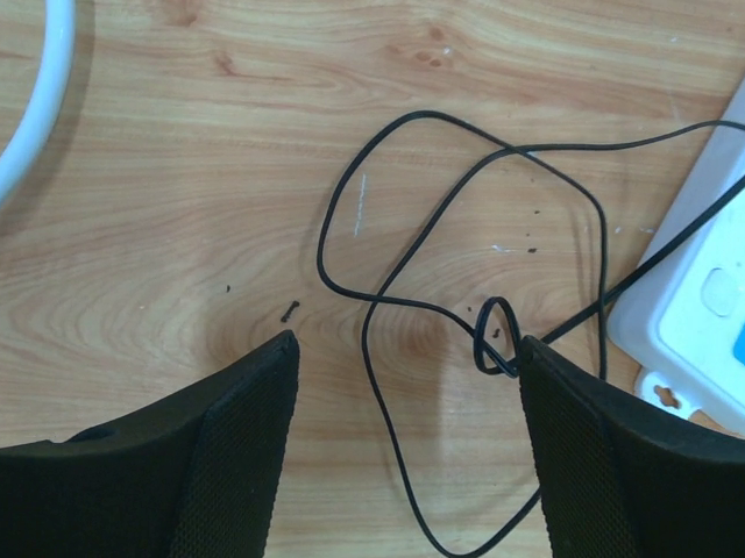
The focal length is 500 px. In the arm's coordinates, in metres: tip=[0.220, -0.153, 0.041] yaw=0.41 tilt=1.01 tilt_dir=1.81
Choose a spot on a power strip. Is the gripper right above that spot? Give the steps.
Power strip: at (733, 320)
Spot straight below the gripper: (384, 345)
Offset right in the image ≈ 0.121 m
Offset up in the image ≈ 0.012 m
Image right, in the arm's axes = (cos(yaw), sin(yaw)) = (cos(0.41), sin(0.41)) = (0.917, 0.399)
Image up, in the arm's axes = (-sin(yaw), cos(yaw)) = (-0.399, 0.917)
Move = offset right × image right + offset up × image up = 0.121 × (0.917, 0.399) + 0.012 × (-0.399, 0.917) = (0.106, 0.059) m
New position = tip + move = (0.220, -0.153) + (0.106, 0.059) = (0.326, -0.094) m
Length of the move = √(0.106² + 0.059²) = 0.121 m
Lined up (within 0.02 m)? 0.121 ≥ 0.02, so no
